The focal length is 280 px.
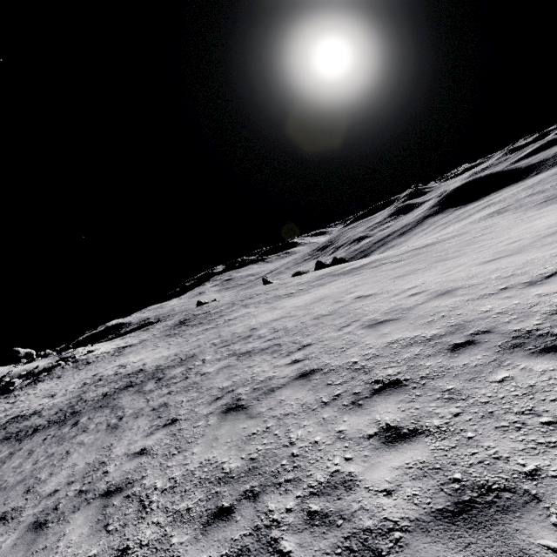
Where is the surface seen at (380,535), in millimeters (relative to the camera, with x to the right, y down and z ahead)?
(831, 2090, 2264)

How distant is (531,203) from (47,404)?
9147 cm

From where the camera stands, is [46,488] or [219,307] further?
[219,307]

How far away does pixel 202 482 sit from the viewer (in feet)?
13.8

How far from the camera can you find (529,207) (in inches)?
2379

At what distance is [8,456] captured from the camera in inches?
464

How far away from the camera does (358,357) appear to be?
18.8 feet

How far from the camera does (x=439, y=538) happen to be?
2.03 metres

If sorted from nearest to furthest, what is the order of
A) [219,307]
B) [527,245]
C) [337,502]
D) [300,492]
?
[337,502]
[300,492]
[527,245]
[219,307]

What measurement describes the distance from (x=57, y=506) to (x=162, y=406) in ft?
11.8

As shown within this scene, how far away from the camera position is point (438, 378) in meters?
3.87

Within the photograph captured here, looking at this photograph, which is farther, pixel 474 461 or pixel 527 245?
pixel 527 245

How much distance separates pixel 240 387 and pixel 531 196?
97363mm

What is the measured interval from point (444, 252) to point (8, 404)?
4195 centimetres

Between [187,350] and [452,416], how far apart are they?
56.9 feet

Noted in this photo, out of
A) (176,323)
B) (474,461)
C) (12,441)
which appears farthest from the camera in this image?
(176,323)

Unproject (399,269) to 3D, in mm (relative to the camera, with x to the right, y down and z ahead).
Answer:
(6201, -470, 14328)

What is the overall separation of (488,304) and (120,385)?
1846cm

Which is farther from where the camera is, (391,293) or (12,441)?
(12,441)

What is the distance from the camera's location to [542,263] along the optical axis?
603 centimetres

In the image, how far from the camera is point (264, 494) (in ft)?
11.0

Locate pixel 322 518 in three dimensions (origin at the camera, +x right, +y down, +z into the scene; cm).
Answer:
(43, 232, 270)

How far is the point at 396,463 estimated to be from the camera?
2879 millimetres
